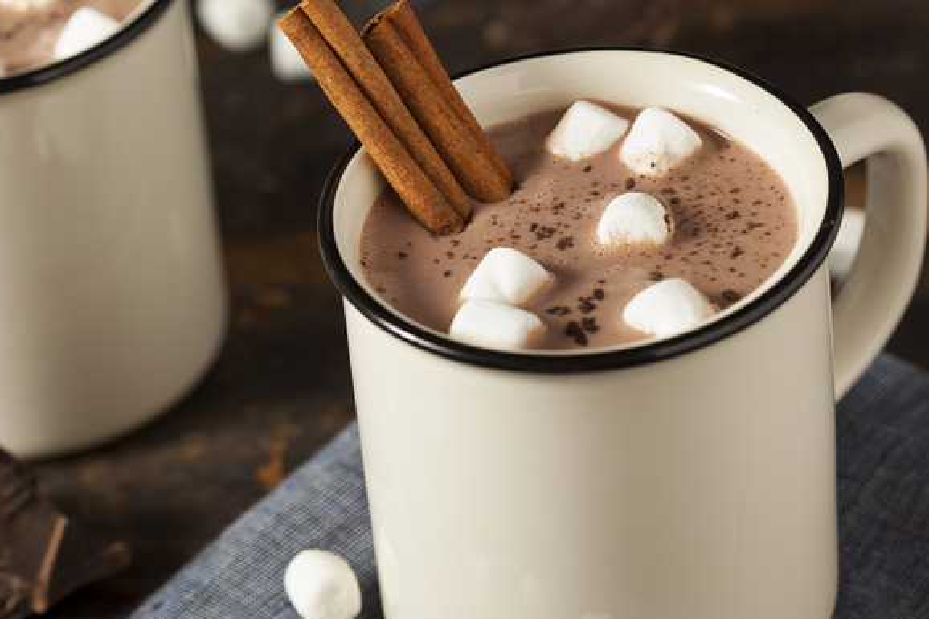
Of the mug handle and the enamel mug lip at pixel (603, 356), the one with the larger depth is the mug handle.
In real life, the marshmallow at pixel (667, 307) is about 0.6 in long.
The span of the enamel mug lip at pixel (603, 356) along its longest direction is 3.1 in.
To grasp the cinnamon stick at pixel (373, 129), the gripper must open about 0.4 in.
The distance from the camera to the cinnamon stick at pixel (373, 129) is 16.7 in.
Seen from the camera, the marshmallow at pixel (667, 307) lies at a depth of 15.5 in.
